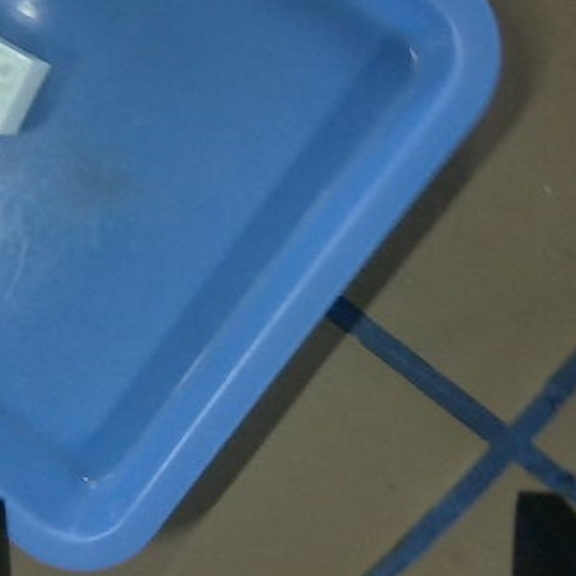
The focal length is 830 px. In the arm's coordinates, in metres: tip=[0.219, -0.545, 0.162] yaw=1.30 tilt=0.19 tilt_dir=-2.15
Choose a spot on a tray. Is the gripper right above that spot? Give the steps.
Tray: pixel (54, 308)
Where the gripper would land: (306, 350)
Offset right in the picture ≈ -0.102 m
Offset up in the picture ≈ 0.015 m
Picture right, in the arm's axes = (cos(yaw), sin(yaw)) = (cos(1.30), sin(1.30)) = (0.267, 0.964)
Picture up, in the arm's axes = (-sin(yaw), cos(yaw)) = (-0.964, 0.267)
Move = offset right × picture right + offset up × picture up = -0.102 × (0.267, 0.964) + 0.015 × (-0.964, 0.267) = (-0.042, -0.094) m
New position = tip + move = (0.219, -0.545) + (-0.042, -0.094) = (0.177, -0.639) m
Distance to move = √((-0.042)² + (-0.094)²) = 0.103 m
Lined up (within 0.02 m)? 0.103 ≥ 0.02, so no
